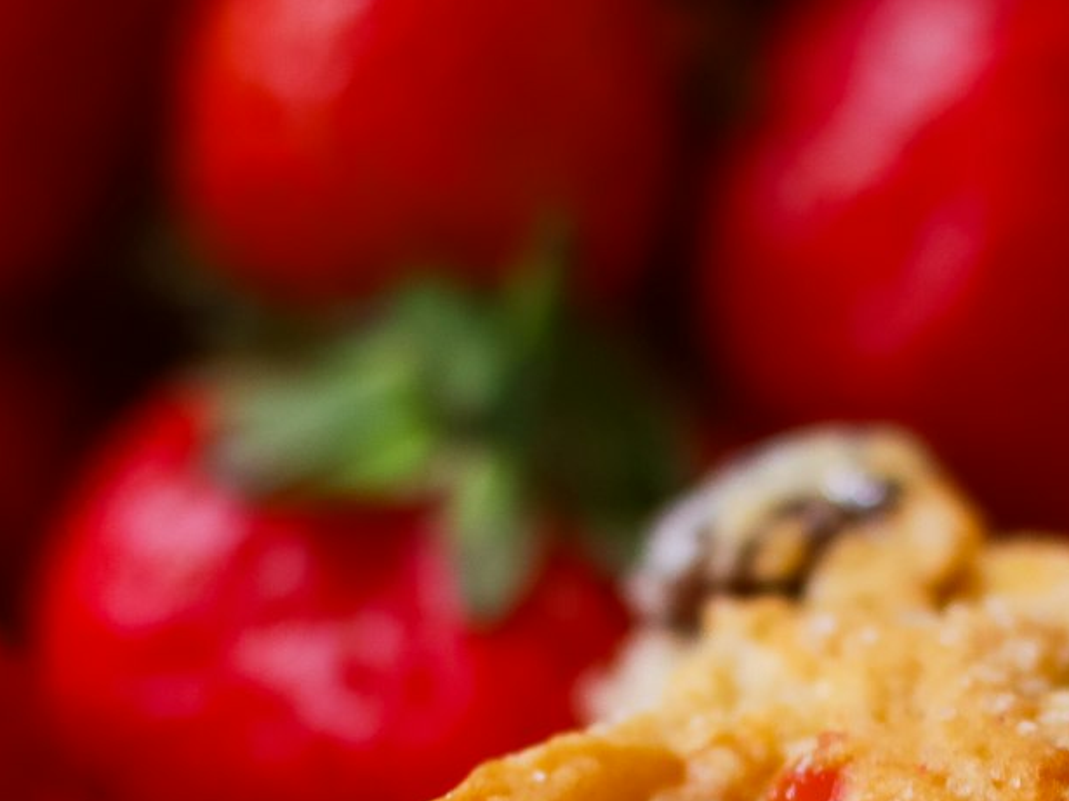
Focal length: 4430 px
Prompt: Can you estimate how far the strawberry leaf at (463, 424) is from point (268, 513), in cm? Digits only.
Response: 1.1

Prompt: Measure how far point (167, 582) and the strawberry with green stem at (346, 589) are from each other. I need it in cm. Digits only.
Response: 1.0

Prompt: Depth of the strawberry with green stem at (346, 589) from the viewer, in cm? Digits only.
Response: 22.0

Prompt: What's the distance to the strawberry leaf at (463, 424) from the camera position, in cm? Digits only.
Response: 22.5

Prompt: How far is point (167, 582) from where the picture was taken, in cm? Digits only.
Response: 22.3

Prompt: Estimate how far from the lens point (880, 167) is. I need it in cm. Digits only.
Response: 24.0

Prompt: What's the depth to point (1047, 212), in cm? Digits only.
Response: 23.8

